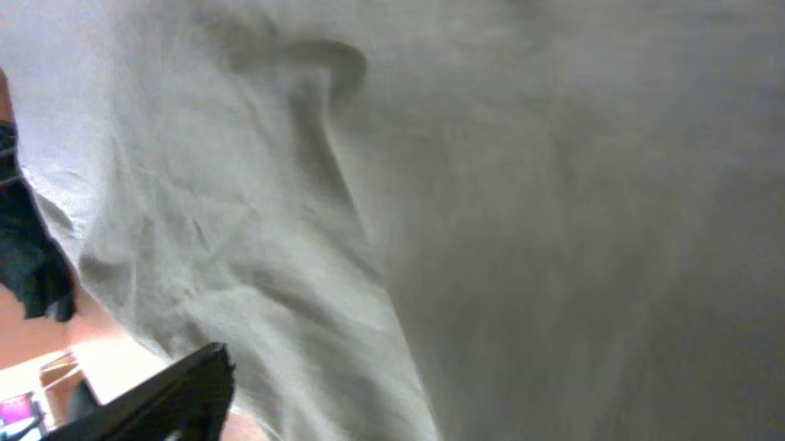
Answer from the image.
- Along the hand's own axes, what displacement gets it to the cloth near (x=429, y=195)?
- right 0.5 inches / up 1.2 inches / forward 1.4 inches
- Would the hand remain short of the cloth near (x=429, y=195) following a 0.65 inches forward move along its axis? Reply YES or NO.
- YES
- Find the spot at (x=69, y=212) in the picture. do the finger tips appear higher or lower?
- lower
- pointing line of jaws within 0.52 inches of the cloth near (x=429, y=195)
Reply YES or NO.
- NO
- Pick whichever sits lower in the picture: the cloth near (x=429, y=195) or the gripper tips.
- the gripper tips
